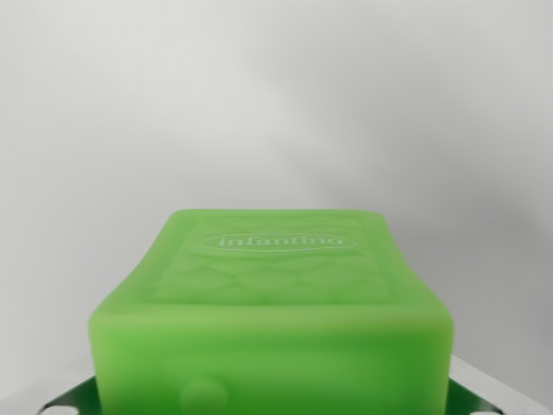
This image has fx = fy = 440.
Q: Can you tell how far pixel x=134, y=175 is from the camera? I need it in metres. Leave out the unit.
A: 0.247
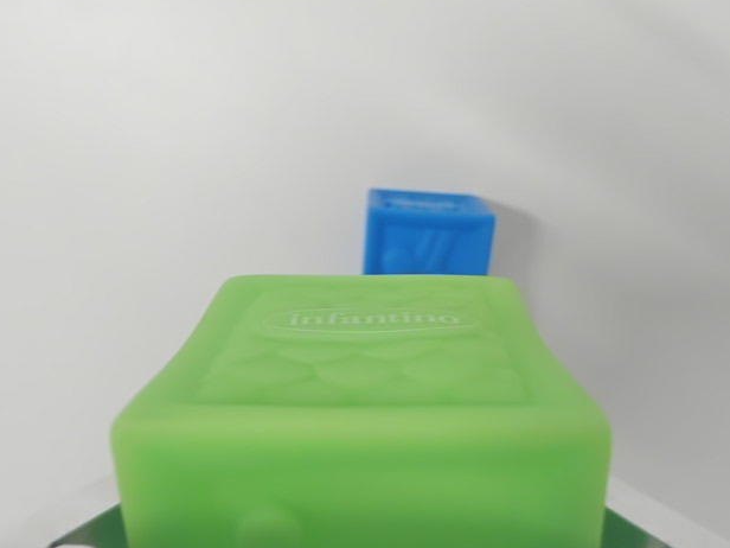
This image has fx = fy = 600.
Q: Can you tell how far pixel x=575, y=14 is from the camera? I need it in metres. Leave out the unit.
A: 0.270
